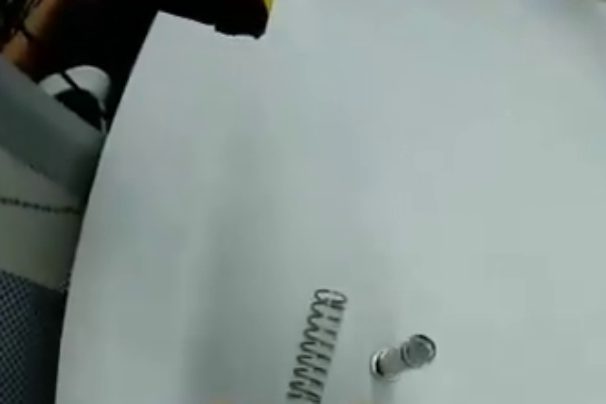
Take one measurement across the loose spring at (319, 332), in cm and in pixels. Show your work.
Real span ~ 5.4 cm
Edges: (303, 399), (330, 290)
Span in the image = sqrt((330 - 303)**2 + (399 - 290)**2) = 112 px
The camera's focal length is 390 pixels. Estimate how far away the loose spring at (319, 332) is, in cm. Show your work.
Distance = focal length * real span / span in the image = 390 * 5.4 / 112 = 18.8 cm
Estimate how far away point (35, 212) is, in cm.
20.0
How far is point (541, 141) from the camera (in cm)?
21.1
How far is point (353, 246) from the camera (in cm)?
19.3
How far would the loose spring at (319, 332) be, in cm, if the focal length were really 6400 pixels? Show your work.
Distance = focal length * real span / span in the image = 6400 * 5.4 / 112 = 308.6 cm
